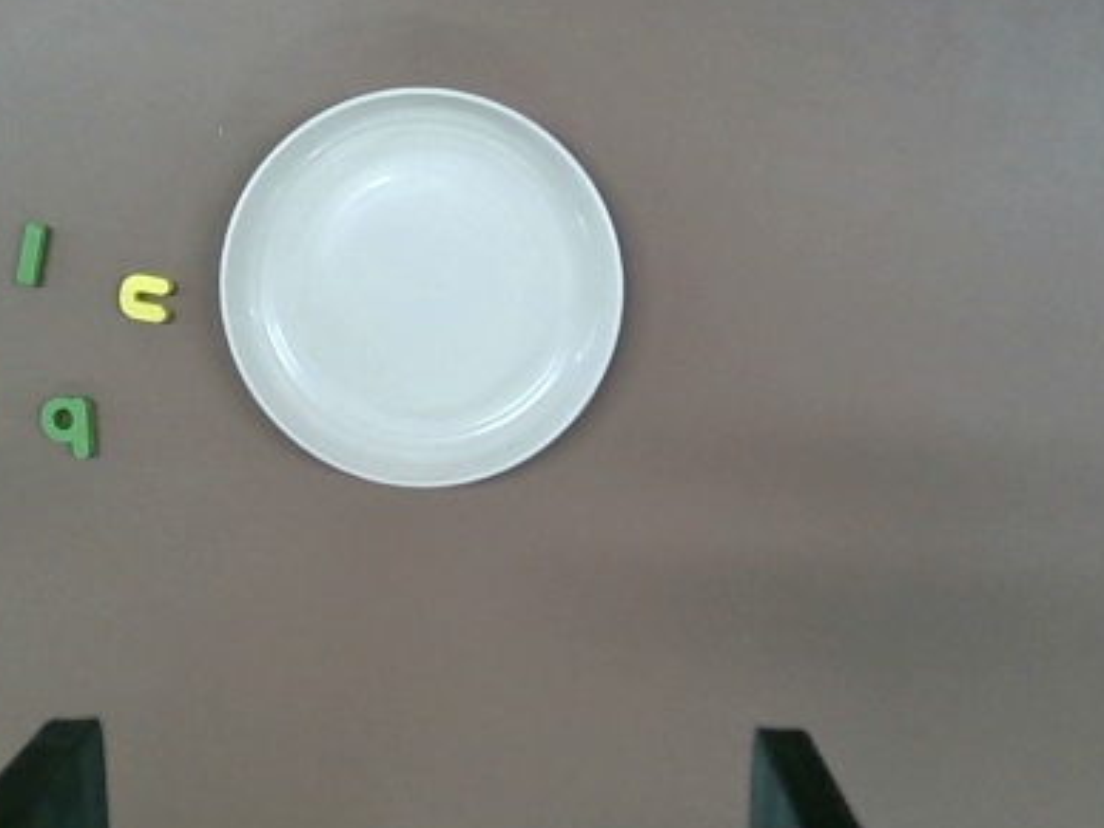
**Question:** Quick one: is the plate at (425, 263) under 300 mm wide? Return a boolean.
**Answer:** true

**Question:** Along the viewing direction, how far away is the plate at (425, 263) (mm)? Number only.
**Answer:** 559

